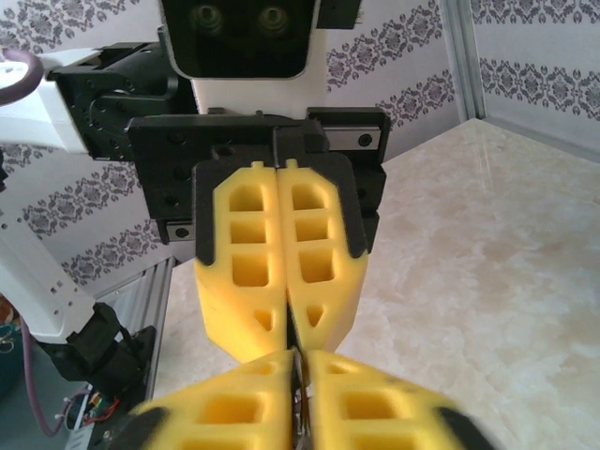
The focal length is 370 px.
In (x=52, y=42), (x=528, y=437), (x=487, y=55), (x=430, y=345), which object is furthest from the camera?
(x=487, y=55)

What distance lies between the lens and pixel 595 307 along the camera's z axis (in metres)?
0.360

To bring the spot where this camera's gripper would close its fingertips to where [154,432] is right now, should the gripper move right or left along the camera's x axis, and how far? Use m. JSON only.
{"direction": "left", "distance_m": 0.023}

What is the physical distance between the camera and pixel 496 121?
2.423 ft

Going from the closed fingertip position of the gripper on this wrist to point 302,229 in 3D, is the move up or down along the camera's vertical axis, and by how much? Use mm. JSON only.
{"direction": "up", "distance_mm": 35}

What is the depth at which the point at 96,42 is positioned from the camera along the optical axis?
0.607 metres

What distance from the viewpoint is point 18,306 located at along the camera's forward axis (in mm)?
414

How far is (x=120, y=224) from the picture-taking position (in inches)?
30.06

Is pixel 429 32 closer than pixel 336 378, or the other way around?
pixel 336 378

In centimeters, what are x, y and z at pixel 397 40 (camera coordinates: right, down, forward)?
(18.6, -36.1, 70.2)

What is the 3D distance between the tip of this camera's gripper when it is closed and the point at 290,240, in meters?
0.037

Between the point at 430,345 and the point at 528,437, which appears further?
the point at 430,345

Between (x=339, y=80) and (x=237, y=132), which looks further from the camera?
(x=339, y=80)

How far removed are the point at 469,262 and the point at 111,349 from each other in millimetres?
496

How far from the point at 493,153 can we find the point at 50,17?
761mm

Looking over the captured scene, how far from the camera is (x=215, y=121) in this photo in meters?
0.132

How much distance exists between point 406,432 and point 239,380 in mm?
33

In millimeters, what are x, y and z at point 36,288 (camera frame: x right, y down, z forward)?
(-297, 67, 410)

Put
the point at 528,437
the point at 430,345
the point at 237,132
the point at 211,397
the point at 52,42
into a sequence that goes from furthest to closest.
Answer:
1. the point at 52,42
2. the point at 430,345
3. the point at 528,437
4. the point at 237,132
5. the point at 211,397

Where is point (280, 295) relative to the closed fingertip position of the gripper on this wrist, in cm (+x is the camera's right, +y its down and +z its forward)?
(-0.6, -1.7, 0.9)

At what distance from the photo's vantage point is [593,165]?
510 mm

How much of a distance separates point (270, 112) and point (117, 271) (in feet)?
2.574

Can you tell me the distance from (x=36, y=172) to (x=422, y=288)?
0.710 meters

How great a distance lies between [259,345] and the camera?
98 mm

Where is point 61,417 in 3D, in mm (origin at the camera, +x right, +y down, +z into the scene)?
(-352, 278, 538)

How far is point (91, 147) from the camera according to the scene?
9.00 inches

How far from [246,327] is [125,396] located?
0.529 meters
